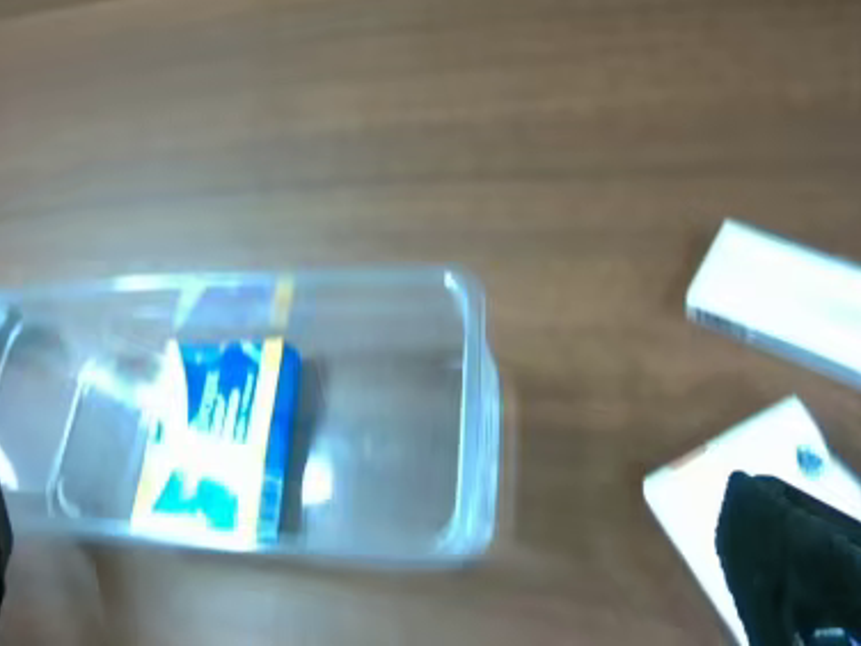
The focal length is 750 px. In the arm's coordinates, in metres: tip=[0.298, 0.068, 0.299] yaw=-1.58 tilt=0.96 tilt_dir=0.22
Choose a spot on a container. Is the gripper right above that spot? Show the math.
Container: pixel (392, 440)
Going straight down, the gripper lands at: (580, 602)
Gap right in the picture ≈ -0.095 m
Gap up in the picture ≈ 0.084 m
Picture right, in the arm's axes = (cos(yaw), sin(yaw)) = (cos(-1.58), sin(-1.58)) = (-0.009, -1.000)
Picture up, in the arm's axes = (-sin(yaw), cos(yaw)) = (1.000, -0.009)
Move = gap right * picture right + gap up * picture up = -0.095 * (-0.009, -1.000) + 0.084 * (1.000, -0.009) = (0.085, 0.094) m
Target = tip + move = (0.298, 0.068) + (0.085, 0.094) = (0.383, 0.162) m
Length of the move = sqrt(0.085^2 + 0.094^2) = 0.127 m
Lined up (within 0.02 m)? 0.127 >= 0.02, so no
